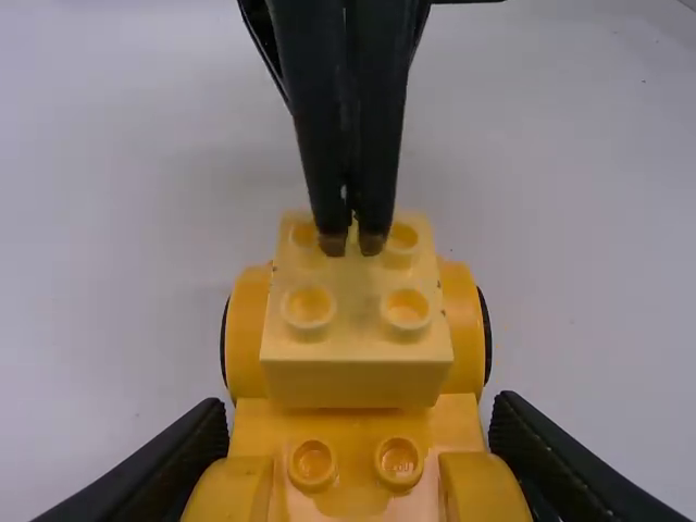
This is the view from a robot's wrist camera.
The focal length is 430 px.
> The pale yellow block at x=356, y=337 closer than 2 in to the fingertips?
Yes
